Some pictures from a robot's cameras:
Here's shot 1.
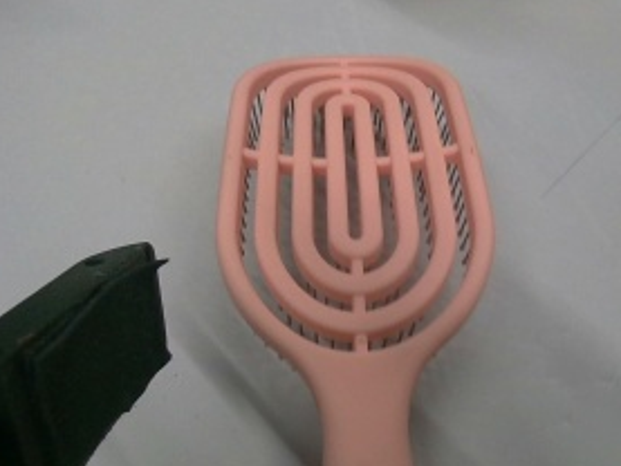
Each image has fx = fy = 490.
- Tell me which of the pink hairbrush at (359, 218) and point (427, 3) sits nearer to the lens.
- The pink hairbrush at (359, 218) is nearer.
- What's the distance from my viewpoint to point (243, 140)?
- Around 14.7 cm.
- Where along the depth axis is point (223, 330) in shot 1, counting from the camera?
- It's roughly 15.0 cm from the lens.
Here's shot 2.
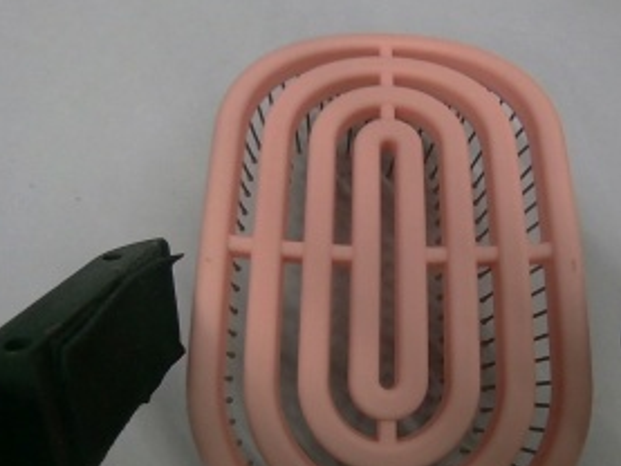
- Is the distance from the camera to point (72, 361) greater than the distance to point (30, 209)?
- No.
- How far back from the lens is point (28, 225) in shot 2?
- Around 13.6 cm.
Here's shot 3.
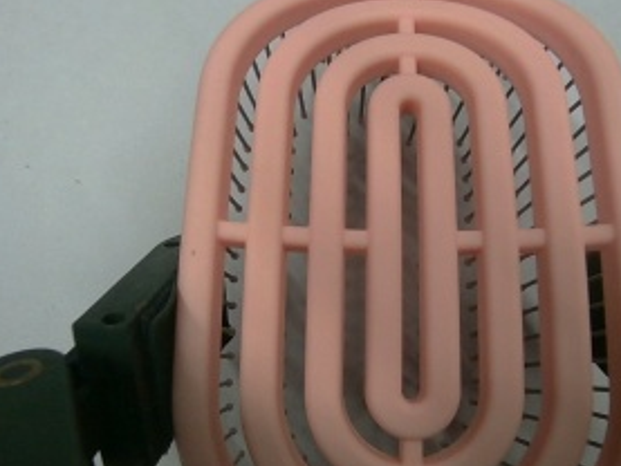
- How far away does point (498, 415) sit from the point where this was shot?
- Maybe 6.5 cm.
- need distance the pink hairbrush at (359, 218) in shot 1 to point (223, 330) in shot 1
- 5.4 cm or so.
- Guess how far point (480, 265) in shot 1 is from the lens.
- The depth is 12.3 cm.
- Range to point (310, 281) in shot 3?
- Roughly 7.2 cm.
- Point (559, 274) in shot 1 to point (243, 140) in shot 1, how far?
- Around 11.1 cm, point to point.
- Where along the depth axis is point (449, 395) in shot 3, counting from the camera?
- Estimated at 6.7 cm.
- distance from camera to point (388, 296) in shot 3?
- Roughly 7.1 cm.
